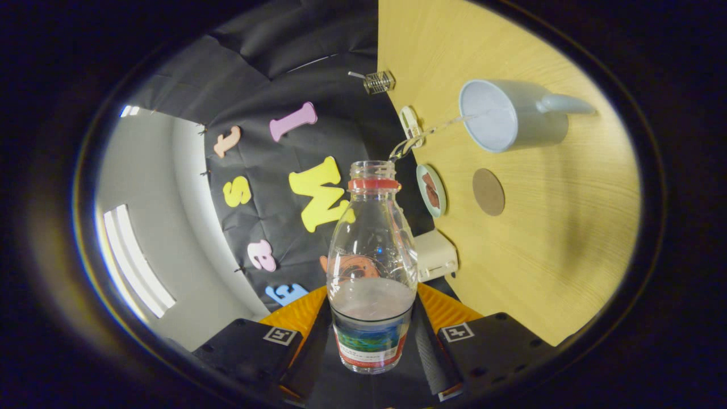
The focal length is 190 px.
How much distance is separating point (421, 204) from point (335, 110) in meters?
0.672

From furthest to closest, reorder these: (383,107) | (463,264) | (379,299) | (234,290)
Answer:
(234,290), (383,107), (463,264), (379,299)

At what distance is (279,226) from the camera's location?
0.991m

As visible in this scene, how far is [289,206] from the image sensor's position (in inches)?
37.32

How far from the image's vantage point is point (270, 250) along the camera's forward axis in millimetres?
1044

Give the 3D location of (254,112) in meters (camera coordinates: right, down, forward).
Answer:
(-0.716, -0.716, 0.841)

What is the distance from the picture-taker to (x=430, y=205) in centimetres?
65.5

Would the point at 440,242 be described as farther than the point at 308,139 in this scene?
No

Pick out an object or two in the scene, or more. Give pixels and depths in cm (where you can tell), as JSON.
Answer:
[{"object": "cup", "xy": [500, 116]}, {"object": "worktop", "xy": [568, 227]}, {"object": "coaster", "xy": [488, 191], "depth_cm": 28.4}, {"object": "bottle", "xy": [372, 267], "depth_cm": 9.6}]

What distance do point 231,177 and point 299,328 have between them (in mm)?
1311

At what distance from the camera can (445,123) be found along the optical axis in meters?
0.348

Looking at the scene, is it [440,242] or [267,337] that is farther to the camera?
[440,242]

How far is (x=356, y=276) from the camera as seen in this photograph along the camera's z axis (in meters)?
0.096

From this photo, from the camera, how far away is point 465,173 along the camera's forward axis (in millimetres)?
357

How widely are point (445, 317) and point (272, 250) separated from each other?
3.846ft

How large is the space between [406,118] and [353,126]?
32.4cm

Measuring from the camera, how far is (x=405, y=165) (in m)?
0.791

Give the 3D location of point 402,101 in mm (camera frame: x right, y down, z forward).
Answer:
(122, -459, 561)
